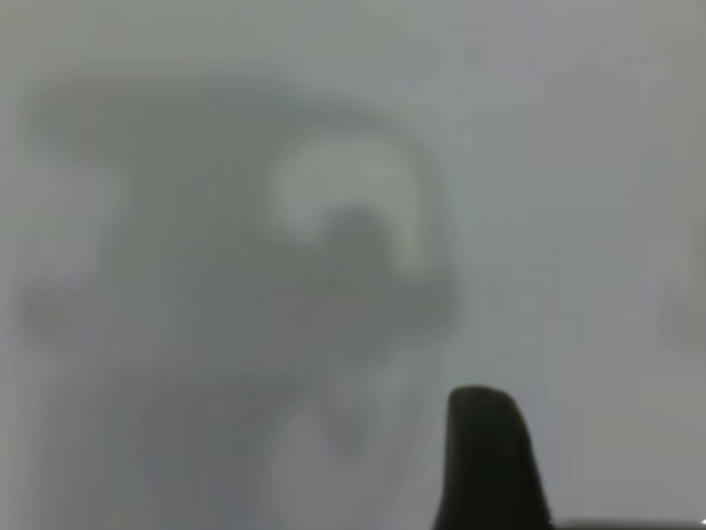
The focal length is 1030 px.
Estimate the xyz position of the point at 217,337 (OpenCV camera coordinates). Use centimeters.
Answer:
(-5.1, 2.7, 39.0)

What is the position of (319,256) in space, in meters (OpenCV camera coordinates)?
(-0.013, -0.003, 0.390)

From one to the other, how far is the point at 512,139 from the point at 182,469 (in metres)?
0.176

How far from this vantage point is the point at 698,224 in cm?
40.1

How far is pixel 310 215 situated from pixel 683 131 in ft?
0.475

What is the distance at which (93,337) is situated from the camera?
38.6cm

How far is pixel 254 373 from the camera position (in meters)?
0.392

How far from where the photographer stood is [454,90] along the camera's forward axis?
1.275 ft

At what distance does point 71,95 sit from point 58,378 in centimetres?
10.5

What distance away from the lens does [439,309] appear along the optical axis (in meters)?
0.395

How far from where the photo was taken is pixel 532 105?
0.391 metres

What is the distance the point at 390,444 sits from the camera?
1.309 ft

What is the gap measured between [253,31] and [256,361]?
0.406 feet

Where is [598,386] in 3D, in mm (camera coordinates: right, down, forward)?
(94, 47, 403)

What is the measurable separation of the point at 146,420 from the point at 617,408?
0.179 metres

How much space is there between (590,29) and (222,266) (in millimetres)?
164

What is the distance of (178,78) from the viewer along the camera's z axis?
38.0cm

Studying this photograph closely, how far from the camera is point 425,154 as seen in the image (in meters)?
0.390
